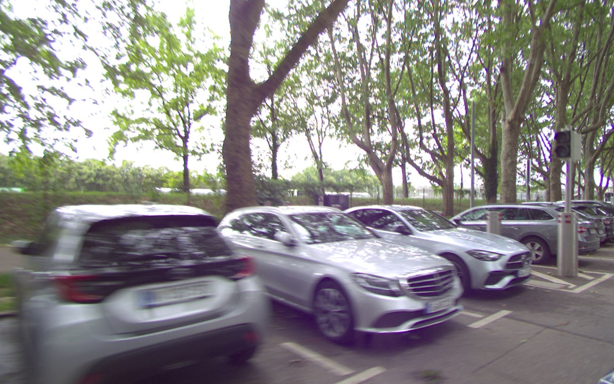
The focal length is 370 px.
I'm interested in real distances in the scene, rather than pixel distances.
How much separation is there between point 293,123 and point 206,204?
3036 centimetres

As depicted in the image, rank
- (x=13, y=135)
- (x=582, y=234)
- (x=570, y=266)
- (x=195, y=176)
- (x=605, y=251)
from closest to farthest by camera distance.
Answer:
1. (x=570, y=266)
2. (x=582, y=234)
3. (x=605, y=251)
4. (x=195, y=176)
5. (x=13, y=135)

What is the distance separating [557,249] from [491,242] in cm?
438

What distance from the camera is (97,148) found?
24735 millimetres

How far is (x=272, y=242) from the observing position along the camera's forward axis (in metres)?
5.12

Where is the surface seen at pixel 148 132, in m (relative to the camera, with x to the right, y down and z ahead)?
(-9.60, -3.45, 22.67)

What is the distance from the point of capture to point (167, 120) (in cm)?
2770

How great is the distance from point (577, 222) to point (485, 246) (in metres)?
4.66

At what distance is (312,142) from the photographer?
35128 millimetres

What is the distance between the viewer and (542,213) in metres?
7.55

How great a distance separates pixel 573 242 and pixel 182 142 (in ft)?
81.7

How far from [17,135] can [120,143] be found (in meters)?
5.86

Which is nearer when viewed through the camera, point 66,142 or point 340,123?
point 66,142

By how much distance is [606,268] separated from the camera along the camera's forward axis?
26.1 feet

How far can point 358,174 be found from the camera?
45.0 m

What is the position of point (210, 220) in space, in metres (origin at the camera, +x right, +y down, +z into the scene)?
(-0.90, 0.25, 3.42)

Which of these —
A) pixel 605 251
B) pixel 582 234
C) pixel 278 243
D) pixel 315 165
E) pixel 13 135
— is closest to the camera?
pixel 278 243

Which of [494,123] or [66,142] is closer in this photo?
[66,142]

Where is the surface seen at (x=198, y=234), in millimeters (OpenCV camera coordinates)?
(-990, 377, 3381)

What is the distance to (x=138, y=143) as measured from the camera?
94.7 feet

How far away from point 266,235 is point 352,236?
4.25 ft

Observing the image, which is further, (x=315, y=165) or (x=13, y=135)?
(x=315, y=165)

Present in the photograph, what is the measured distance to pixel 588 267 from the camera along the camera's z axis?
26.6ft
